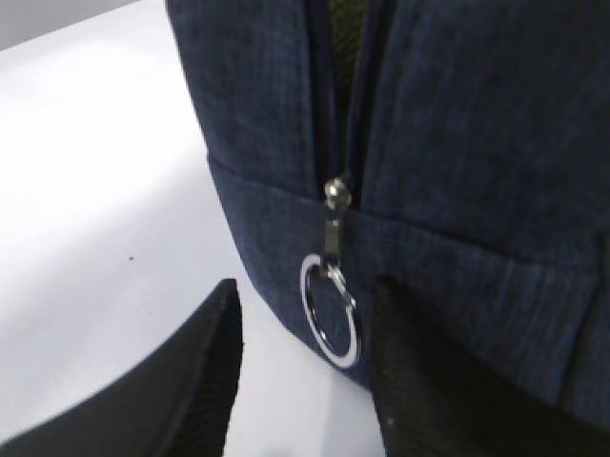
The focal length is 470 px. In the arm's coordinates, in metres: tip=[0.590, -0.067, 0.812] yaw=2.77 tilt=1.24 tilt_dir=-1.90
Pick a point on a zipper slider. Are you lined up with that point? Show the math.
Zipper slider: at (337, 202)
Where the gripper would land, going straight down: (323, 414)
Gap right in the picture ~ 0.011 m
Gap up in the picture ~ 0.007 m
Picture right, in the arm's axes = (cos(yaw), sin(yaw)) = (cos(2.77), sin(2.77)) = (-0.932, 0.363)
Picture up, in the arm's axes = (-sin(yaw), cos(yaw)) = (-0.363, -0.932)
Move = gap right * picture right + gap up * picture up = 0.011 * (-0.932, 0.363) + 0.007 * (-0.363, -0.932) = (-0.013, -0.003) m
Goal = tip + move = (0.590, -0.067) + (-0.013, -0.003) = (0.577, -0.070) m
Length of the move = sqrt((-0.013)**2 + (-0.003)**2) = 0.013 m
Lined up (within 0.02 m)? 0.013 < 0.02, so yes
